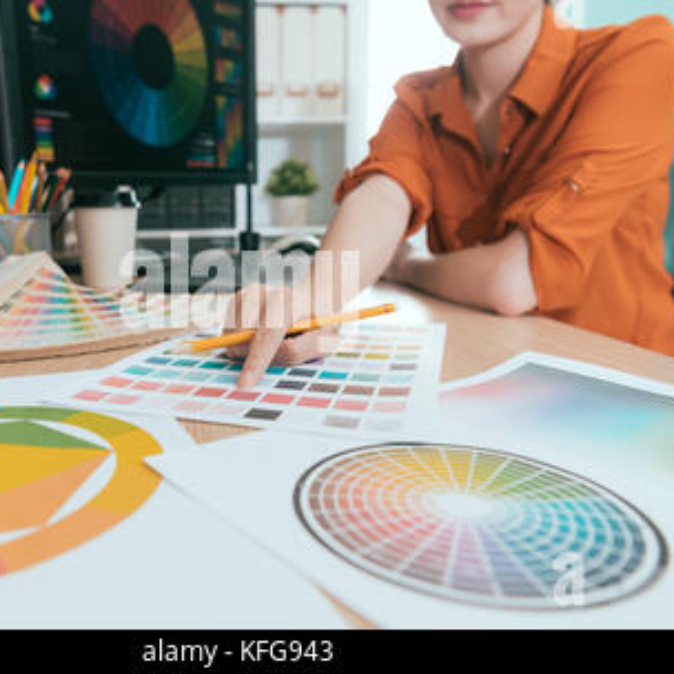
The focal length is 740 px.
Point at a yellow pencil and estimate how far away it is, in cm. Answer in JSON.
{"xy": [291, 331], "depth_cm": 58.6}
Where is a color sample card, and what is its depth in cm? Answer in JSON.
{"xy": [287, 395], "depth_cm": 50.4}
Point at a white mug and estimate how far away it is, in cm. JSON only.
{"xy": [107, 238], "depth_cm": 98.2}
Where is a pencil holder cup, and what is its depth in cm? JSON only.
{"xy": [9, 238], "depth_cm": 85.2}
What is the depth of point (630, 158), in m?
0.85
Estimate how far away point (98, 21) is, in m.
1.06
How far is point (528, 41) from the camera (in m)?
1.02
